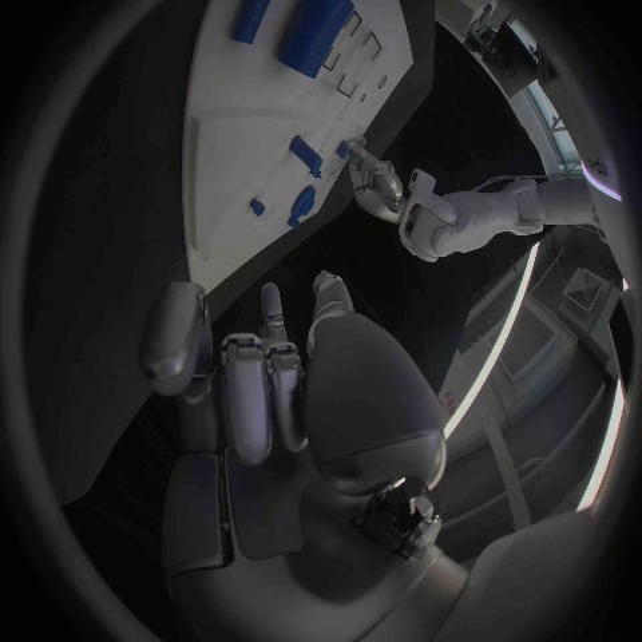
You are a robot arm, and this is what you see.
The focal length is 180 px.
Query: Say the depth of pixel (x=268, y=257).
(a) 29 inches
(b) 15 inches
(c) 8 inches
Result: (b) 15 inches
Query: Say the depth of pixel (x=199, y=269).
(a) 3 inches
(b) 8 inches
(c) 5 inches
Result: (b) 8 inches
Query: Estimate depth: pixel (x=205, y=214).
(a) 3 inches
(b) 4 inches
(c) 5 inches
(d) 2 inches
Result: (c) 5 inches
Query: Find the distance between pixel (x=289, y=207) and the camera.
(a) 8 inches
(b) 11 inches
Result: (b) 11 inches
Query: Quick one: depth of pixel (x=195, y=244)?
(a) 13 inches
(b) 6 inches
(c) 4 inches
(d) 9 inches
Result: (b) 6 inches
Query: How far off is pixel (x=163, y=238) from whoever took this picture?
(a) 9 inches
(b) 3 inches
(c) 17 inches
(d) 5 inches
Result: (d) 5 inches
